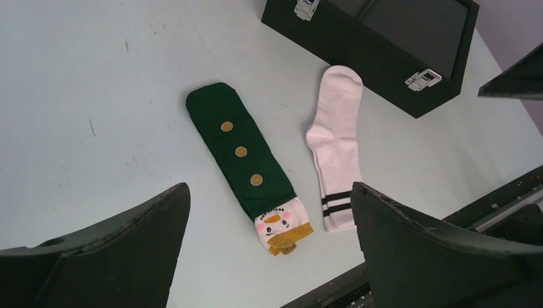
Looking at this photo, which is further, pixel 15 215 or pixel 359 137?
pixel 359 137

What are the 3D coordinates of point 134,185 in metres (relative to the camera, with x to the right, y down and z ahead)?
(-0.184, 0.041, 0.364)

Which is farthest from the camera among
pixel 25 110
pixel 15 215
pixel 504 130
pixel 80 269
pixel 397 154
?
pixel 504 130

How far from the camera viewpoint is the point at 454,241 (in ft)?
0.231

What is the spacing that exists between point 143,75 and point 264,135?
0.204 metres

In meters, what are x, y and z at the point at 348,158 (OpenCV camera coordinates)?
(0.125, 0.006, 0.456)

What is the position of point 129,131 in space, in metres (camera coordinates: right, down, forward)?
(-0.201, -0.033, 0.383)

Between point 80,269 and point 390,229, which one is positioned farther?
point 390,229

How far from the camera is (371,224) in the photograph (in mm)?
119

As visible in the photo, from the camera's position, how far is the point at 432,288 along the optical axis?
2.91 inches

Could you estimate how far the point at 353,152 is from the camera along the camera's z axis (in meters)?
0.462

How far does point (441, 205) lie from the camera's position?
490 millimetres

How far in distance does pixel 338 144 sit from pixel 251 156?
152 mm

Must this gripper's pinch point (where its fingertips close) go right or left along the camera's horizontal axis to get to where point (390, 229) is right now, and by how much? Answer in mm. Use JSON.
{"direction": "right", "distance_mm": 45}

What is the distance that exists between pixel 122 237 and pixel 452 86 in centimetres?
51.6

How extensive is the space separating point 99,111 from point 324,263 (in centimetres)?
38.5

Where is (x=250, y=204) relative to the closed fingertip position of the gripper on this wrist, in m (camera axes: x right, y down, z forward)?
(-0.030, 0.050, 0.231)

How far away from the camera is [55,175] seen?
1.126 ft

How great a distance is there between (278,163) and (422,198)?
0.897 ft

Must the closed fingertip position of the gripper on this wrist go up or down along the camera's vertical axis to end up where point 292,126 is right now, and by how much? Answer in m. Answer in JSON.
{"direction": "up", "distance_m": 0.064}

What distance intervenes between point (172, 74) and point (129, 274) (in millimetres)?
391

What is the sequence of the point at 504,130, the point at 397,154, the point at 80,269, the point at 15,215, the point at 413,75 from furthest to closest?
the point at 504,130, the point at 397,154, the point at 413,75, the point at 15,215, the point at 80,269

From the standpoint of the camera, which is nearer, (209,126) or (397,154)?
(209,126)

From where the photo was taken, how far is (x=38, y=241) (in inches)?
12.58

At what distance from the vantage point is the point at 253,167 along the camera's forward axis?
39.7 cm

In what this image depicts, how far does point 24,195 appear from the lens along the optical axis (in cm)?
32.9

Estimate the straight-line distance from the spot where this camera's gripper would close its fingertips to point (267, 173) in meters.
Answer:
0.250
